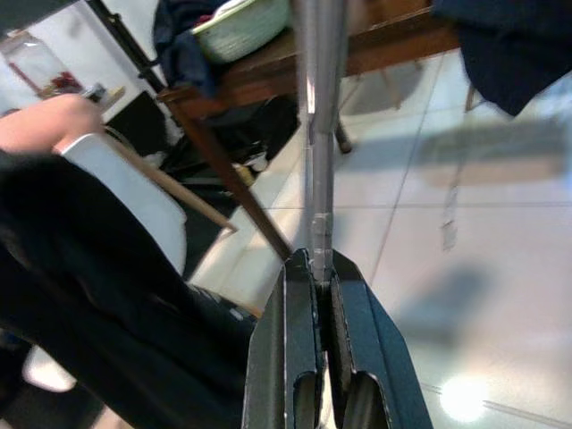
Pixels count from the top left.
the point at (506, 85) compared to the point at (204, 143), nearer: point at (506, 85)
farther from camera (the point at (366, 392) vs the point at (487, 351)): point at (487, 351)
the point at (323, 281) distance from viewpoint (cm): 8.6
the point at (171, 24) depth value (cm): 71.1
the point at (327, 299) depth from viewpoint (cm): 8.5
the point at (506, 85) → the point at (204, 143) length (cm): 66.8
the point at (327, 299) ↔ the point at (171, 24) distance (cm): 76.9
